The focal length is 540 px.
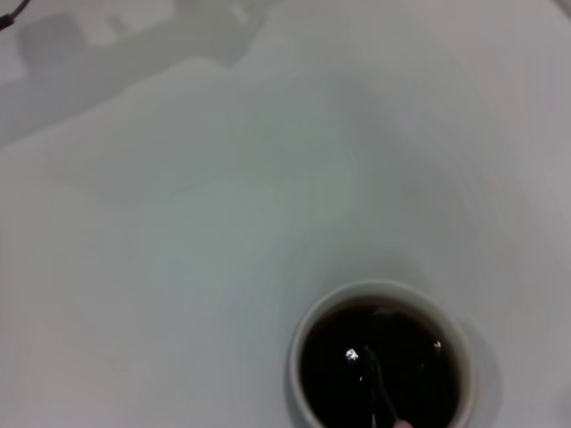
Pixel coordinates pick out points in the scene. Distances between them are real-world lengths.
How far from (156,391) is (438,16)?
338 mm

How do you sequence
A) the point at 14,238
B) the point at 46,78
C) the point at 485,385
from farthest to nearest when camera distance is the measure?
the point at 46,78, the point at 14,238, the point at 485,385

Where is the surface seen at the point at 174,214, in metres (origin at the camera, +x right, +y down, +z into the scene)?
(-0.073, 0.001, 0.363)

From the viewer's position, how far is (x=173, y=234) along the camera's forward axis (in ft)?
1.169

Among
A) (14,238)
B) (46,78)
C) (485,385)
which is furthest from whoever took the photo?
(46,78)

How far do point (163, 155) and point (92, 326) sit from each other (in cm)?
12.5

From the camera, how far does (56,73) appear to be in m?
0.422

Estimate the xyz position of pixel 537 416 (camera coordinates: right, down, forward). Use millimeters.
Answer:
(139, 112, 303)

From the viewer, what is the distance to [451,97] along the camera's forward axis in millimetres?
392

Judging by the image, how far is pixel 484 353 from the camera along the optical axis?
0.317 meters

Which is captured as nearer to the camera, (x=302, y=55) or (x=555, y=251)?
(x=555, y=251)

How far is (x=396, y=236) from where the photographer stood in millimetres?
348

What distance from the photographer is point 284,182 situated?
370 mm

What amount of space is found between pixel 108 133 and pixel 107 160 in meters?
0.023

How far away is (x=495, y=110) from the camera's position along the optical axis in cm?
38.6

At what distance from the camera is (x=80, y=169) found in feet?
1.255

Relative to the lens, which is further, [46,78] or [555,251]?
[46,78]

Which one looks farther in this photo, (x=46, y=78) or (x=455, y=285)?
(x=46, y=78)

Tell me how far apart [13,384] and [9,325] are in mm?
36

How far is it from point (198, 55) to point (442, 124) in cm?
19.1

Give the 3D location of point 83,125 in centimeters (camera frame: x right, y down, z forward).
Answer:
(-14.6, -6.4, 39.9)

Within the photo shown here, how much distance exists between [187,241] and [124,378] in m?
0.090

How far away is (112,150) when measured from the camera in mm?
388
